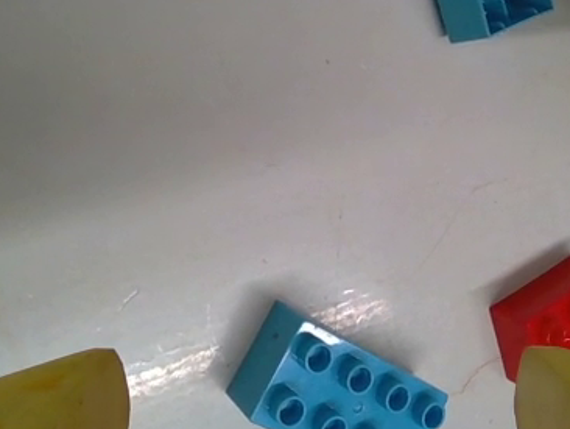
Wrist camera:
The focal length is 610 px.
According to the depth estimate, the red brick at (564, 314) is 22.2cm from the camera.
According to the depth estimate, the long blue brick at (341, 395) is 18.6cm from the camera.
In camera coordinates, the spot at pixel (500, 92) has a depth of 22.0cm.
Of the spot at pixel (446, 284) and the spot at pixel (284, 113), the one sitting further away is the spot at pixel (446, 284).
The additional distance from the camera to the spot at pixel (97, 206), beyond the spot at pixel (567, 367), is 8.4cm.
